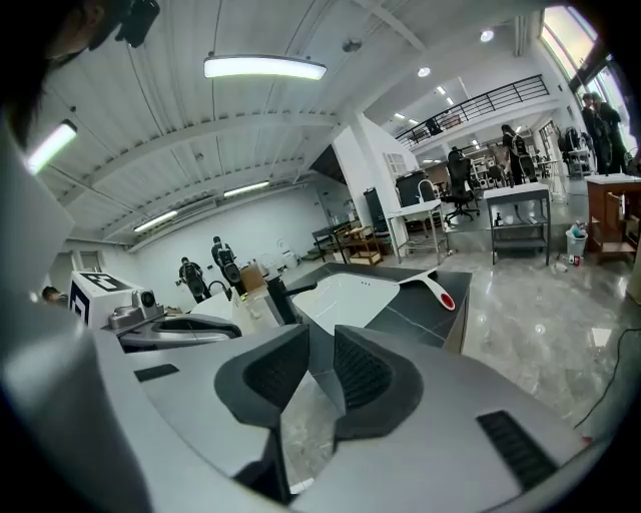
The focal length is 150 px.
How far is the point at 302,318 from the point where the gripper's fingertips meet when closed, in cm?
44.3

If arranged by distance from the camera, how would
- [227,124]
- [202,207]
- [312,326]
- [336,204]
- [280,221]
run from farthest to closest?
1. [336,204]
2. [280,221]
3. [202,207]
4. [227,124]
5. [312,326]

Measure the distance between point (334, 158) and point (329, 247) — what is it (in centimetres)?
254.3

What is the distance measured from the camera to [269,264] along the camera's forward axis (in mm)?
4892

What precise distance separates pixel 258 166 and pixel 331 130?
1990 mm

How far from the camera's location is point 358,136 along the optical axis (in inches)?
87.80

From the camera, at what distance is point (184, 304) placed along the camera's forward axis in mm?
3682

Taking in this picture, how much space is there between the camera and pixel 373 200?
116.19 inches

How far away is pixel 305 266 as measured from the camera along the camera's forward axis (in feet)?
14.955

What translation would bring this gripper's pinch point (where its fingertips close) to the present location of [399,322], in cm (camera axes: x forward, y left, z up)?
(22.1, -19.3, -11.6)

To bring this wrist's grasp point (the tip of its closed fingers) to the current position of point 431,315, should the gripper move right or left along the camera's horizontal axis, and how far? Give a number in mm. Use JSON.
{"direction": "right", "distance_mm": 264}

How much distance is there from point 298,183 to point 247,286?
378.4 cm

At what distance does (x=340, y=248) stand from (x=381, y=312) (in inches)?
109.14

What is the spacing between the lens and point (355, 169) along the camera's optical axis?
312.2 centimetres

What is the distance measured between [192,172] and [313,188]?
4098mm

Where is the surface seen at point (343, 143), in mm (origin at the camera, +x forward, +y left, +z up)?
(2989, -465, 2467)

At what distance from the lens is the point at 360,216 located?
129.03 inches

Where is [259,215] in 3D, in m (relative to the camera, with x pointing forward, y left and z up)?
(4.762, 2.082, 1.224)

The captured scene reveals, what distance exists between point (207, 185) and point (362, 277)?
397.7cm

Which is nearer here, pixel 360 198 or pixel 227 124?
pixel 227 124

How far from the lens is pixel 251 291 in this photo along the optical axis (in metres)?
4.065

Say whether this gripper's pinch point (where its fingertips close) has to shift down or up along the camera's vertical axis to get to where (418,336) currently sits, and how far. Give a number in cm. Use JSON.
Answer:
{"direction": "down", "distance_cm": 12.3}

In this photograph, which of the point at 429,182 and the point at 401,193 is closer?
the point at 429,182

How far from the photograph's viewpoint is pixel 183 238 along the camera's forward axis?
12.109ft

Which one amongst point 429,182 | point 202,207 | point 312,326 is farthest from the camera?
point 202,207

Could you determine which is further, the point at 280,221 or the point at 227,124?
the point at 280,221

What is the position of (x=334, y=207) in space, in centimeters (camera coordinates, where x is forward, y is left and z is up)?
(588.4, -45.9, 178.4)
